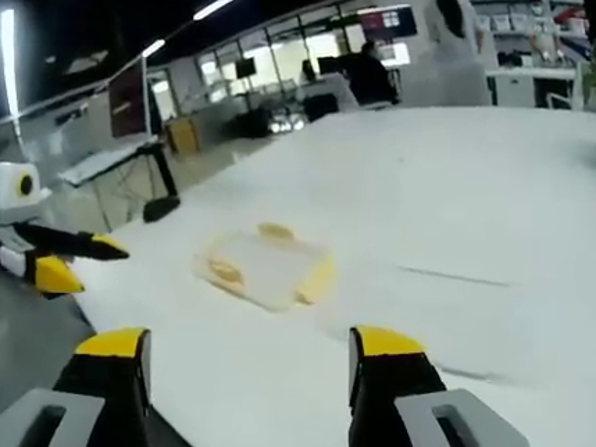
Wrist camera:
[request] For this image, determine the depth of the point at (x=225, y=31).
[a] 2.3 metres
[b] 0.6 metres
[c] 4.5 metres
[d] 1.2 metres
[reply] c
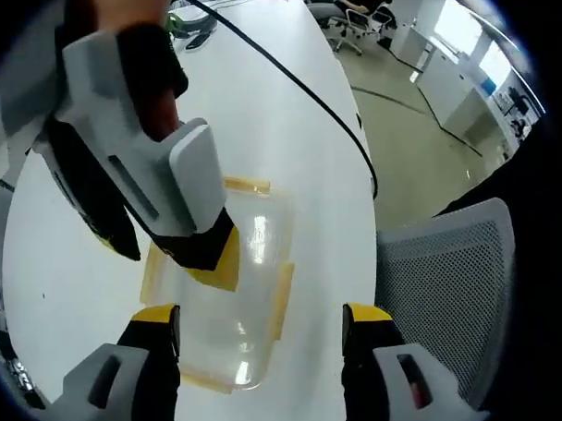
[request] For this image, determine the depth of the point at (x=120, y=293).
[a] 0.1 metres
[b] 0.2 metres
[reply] b
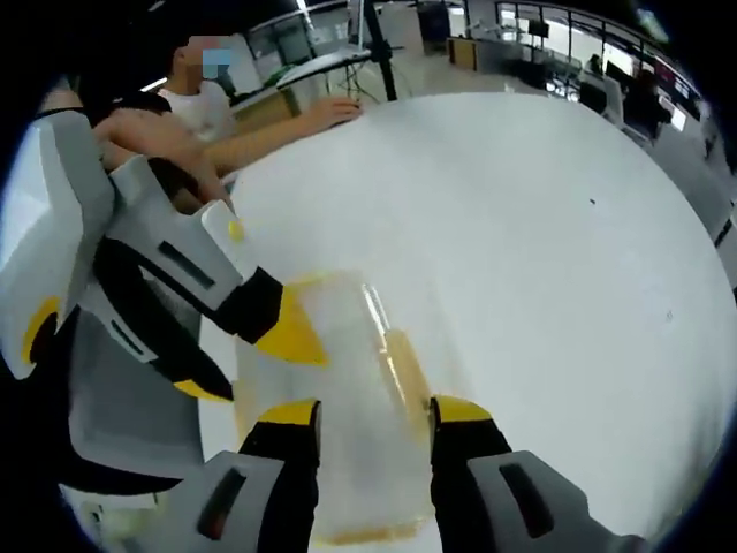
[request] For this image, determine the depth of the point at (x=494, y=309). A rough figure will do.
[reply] 0.2 metres
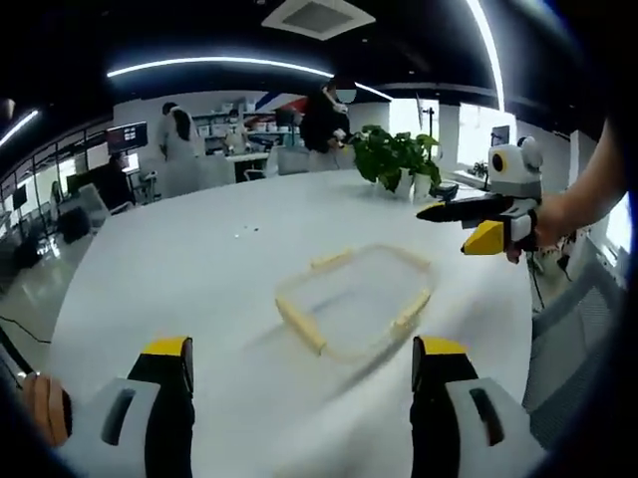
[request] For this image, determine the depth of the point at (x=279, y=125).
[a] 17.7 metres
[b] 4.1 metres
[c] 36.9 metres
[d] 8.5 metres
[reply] b
